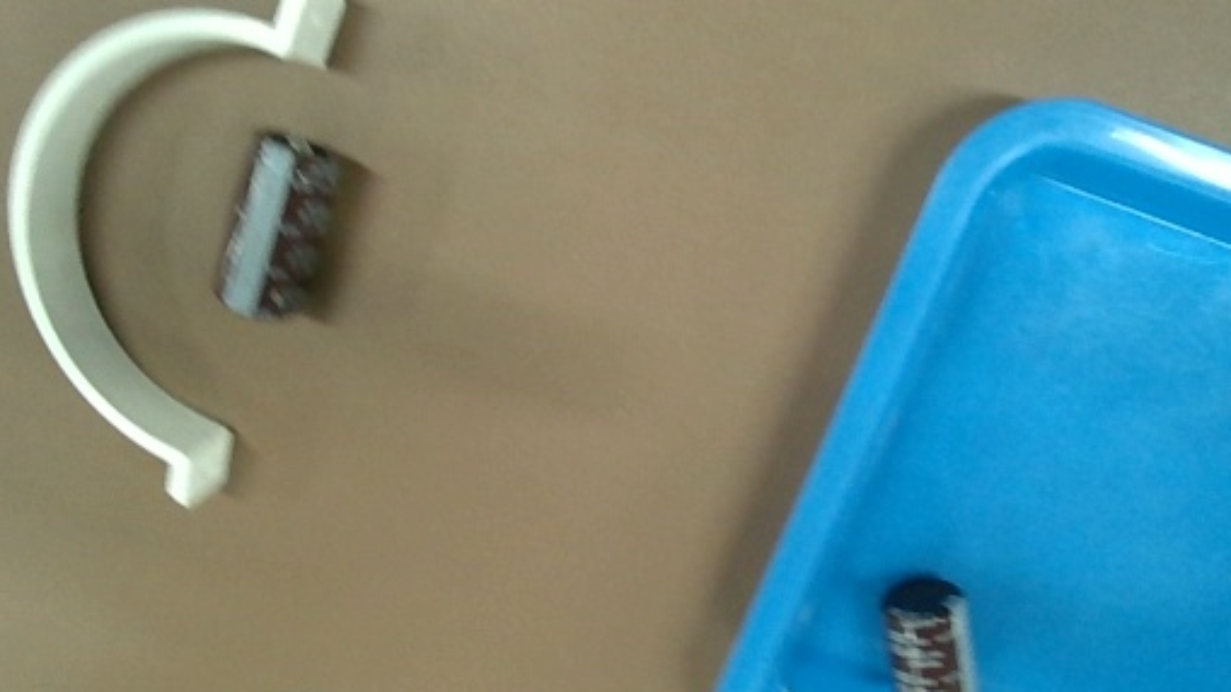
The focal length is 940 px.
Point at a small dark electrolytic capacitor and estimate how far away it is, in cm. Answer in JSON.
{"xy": [929, 649], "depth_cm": 32.4}
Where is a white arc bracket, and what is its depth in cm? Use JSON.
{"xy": [68, 291], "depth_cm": 35.6}
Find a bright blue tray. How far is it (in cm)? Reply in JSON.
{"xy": [1133, 414], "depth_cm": 32.0}
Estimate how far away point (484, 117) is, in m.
0.325
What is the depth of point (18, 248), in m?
0.339
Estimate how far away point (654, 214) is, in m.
0.326
